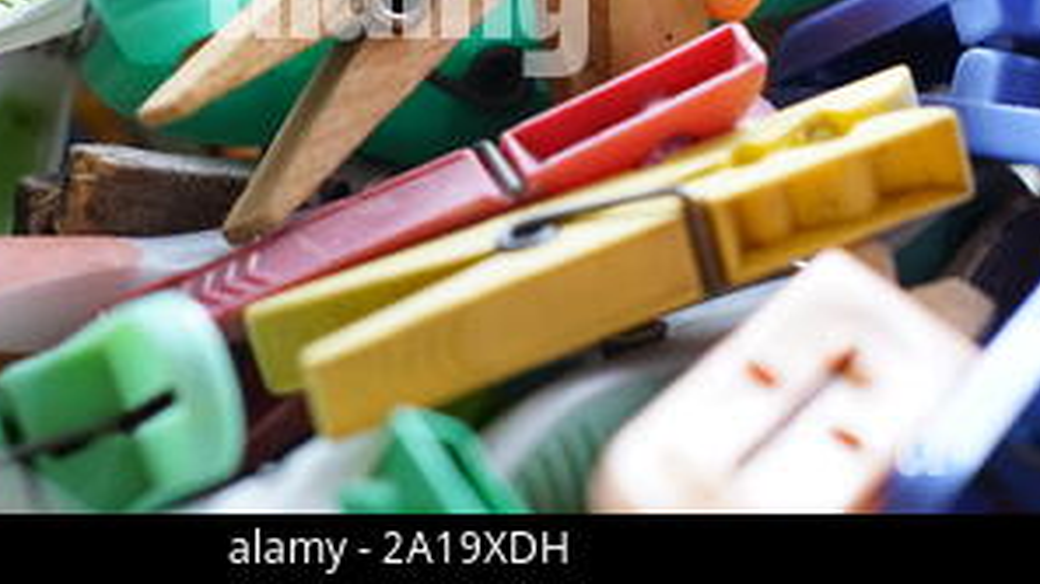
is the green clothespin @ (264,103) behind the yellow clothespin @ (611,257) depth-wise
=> Yes.
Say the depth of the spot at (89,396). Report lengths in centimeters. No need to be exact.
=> 28 cm.
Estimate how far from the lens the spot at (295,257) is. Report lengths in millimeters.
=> 304 mm.
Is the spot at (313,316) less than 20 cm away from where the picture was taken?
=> No.
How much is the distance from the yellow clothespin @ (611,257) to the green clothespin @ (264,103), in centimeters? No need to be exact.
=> 6 cm.
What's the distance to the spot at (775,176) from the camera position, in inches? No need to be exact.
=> 11 in.
